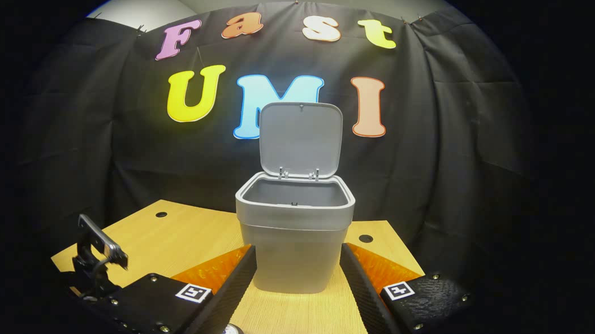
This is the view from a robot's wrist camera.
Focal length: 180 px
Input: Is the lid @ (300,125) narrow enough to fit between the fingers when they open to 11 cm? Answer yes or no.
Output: No
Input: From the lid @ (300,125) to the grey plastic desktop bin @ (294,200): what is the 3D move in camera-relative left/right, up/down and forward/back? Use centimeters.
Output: Left: 1.3 cm, down: 20.1 cm, forward: 6.1 cm
